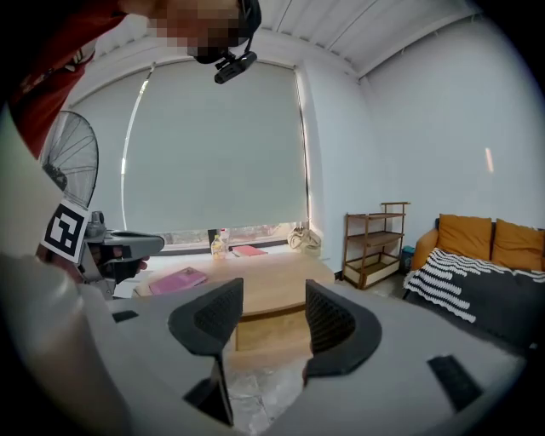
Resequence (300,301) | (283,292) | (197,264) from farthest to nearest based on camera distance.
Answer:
(197,264), (283,292), (300,301)

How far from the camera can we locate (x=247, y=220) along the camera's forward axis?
108.3 centimetres

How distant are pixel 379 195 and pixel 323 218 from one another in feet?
3.142

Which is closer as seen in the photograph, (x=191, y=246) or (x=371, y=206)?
(x=191, y=246)

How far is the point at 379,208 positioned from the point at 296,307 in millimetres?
1594

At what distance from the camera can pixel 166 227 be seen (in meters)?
0.862

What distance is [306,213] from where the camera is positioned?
127.2 centimetres

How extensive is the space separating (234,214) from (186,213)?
40.1cm

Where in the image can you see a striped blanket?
(477, 277)

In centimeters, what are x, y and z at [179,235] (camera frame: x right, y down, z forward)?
(-93.7, 18.7, 106.1)

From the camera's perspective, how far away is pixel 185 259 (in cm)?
91.3

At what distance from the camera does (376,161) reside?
1.313m

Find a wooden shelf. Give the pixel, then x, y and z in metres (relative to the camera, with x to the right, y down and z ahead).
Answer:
[375,242], at (0.872, 0.231, 0.960)

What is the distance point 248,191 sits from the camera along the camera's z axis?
3.498 feet

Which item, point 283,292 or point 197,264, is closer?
point 283,292

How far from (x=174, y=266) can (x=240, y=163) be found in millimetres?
909

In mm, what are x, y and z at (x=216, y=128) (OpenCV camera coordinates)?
(-516, -763, 926)

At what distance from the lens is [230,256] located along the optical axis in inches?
38.42

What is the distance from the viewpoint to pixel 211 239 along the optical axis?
39.81 inches
